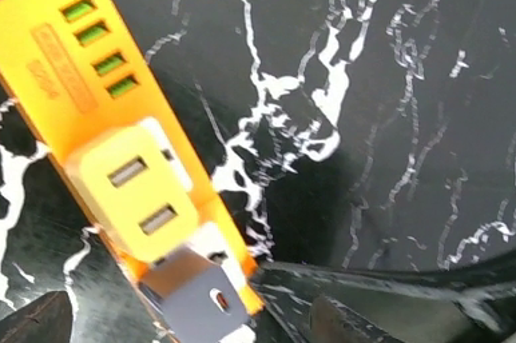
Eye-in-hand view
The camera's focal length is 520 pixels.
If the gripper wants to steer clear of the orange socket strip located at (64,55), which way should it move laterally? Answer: Right.
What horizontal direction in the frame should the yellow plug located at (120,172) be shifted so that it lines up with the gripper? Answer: Right.
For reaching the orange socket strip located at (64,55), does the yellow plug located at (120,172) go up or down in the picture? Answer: Up.
